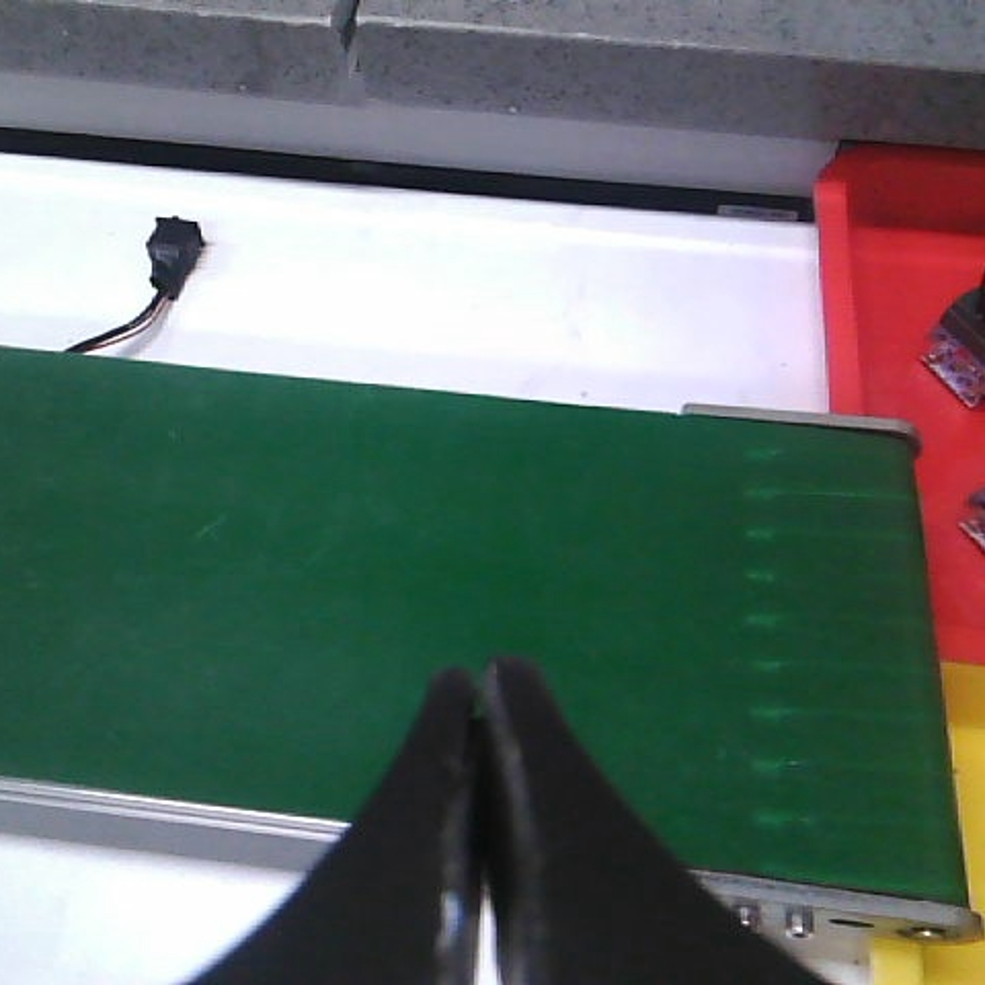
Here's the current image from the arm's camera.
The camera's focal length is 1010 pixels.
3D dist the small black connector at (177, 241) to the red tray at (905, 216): 337 mm
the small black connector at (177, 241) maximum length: 36 mm
